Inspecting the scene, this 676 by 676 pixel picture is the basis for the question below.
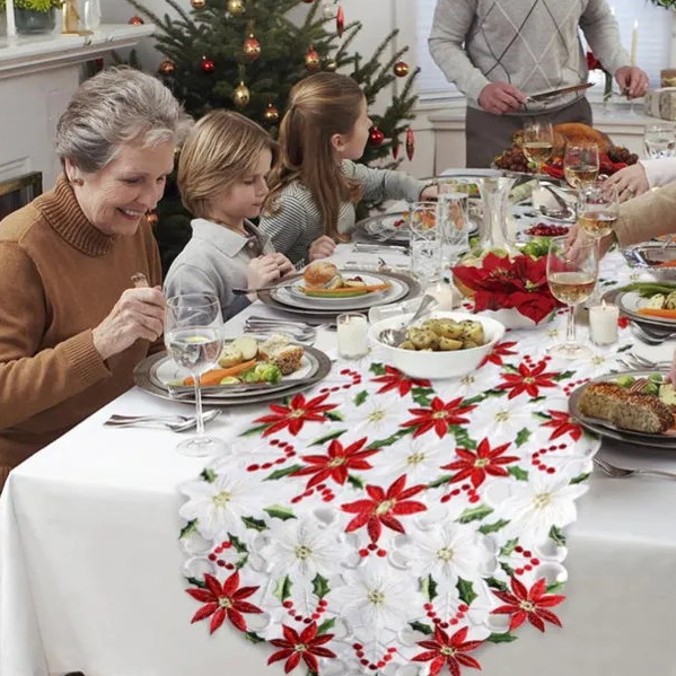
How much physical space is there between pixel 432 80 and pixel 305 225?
2.80m

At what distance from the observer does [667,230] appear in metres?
2.77

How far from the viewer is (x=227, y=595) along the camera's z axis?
1.70m

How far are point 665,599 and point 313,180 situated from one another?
1.97m

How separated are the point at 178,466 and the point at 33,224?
0.65 metres

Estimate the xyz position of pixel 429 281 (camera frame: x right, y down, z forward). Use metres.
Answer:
(0.18, -0.11, 2.61)

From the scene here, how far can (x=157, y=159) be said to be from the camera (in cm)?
228

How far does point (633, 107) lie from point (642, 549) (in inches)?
181

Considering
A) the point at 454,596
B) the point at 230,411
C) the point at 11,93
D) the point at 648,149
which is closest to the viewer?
the point at 454,596

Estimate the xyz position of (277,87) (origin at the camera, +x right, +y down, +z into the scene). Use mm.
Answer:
(-206, -856, 4635)

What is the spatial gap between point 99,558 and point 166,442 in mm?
188

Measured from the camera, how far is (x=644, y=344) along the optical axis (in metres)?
2.24

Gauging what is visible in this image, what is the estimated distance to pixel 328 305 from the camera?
8.15ft

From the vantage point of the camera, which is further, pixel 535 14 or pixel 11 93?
pixel 535 14

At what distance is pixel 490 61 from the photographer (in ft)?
16.7

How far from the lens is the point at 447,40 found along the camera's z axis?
502 cm

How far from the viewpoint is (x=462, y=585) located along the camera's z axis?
1.59 meters

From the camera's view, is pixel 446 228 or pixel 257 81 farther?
pixel 257 81

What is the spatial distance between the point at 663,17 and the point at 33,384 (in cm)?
446

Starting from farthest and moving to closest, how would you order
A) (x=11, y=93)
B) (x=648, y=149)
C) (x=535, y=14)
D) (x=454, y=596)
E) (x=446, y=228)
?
(x=535, y=14), (x=11, y=93), (x=648, y=149), (x=446, y=228), (x=454, y=596)

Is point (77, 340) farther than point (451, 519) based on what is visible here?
Yes

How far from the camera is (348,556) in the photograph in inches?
64.3

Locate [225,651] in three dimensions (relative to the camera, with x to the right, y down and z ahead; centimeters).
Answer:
(-15, 40, 172)
